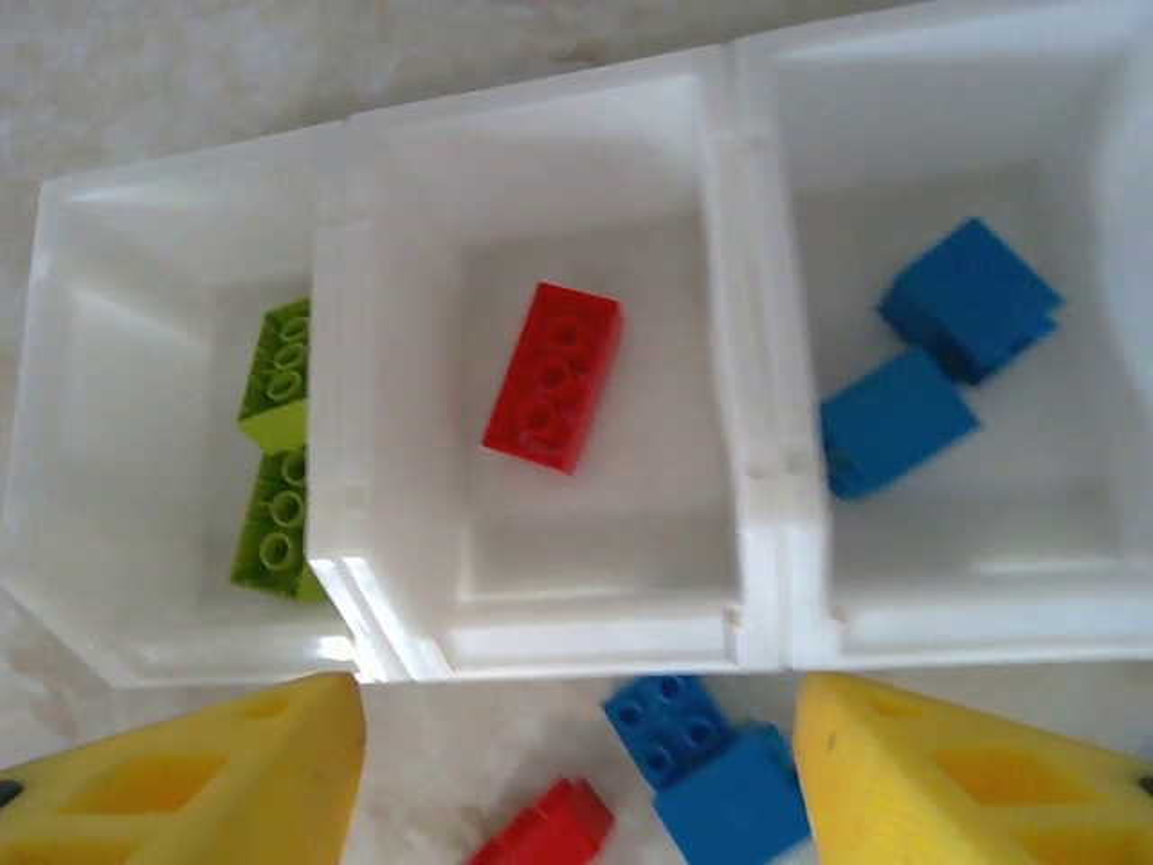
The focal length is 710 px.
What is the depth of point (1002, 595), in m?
0.193
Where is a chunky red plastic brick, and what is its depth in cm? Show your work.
Location: (562, 355)
Edges: (528, 458), (583, 293)
Size in the image = √((583 - 528)² + (458 - 293)²) = 174 px
Actual size ≈ 6.3 cm
Depth = focal length · actual size / size in the image = 710 · 6.3 / 174 = 25.7 cm
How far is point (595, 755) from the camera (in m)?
0.250
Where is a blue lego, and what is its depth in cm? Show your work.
Location: (966, 301)
Edges: (920, 258), (1018, 353)
Size in the image = √((1018 - 920)² + (353 - 258)²) = 136 px
Actual size ≈ 4.2 cm
Depth = focal length · actual size / size in the image = 710 · 4.2 / 136 = 21.9 cm
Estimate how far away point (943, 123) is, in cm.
22.6
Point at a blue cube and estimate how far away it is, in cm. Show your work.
Location: (667, 719)
Edges: (638, 677), (697, 766)
Size in the image = √((697 - 638)² + (766 - 677)²) = 107 px
Actual size ≈ 3.2 cm
Depth = focal length · actual size / size in the image = 710 · 3.2 / 107 = 21.2 cm
